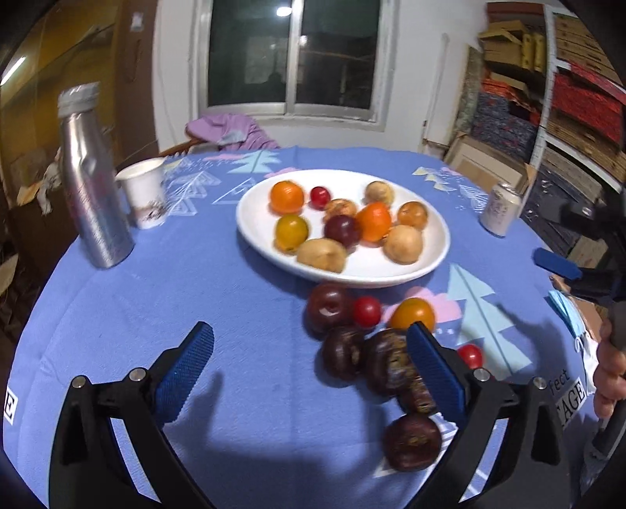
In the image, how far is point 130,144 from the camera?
0.81 m

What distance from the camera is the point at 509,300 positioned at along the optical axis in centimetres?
22.1

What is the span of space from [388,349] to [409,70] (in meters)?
1.59

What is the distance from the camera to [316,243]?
201 millimetres

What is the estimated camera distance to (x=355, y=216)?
26.3 cm

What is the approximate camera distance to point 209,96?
1132 millimetres

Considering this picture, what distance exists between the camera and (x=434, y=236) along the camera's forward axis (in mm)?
266

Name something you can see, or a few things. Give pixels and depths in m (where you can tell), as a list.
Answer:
- paper cup (145, 196): 0.253 m
- round table (196, 282): 0.218 m
- pale yellow fruit (323, 255): 0.195 m
- dark plum (342, 230): 0.234 m
- white plate (438, 251): 0.232 m
- metal bottle (94, 180)

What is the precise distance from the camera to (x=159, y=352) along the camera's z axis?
0.15 meters

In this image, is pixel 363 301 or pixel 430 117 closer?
pixel 363 301

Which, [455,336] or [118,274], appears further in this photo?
[118,274]

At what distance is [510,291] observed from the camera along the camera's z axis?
0.23 metres

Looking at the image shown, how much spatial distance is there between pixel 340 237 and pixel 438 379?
0.17 meters

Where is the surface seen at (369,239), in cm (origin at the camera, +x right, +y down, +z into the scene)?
(6.6, -2.1, 26.0)

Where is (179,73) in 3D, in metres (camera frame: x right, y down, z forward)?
(-0.706, -1.004, 0.877)

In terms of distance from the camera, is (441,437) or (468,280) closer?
(441,437)

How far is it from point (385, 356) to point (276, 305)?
105 mm

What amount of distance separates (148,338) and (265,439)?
125mm
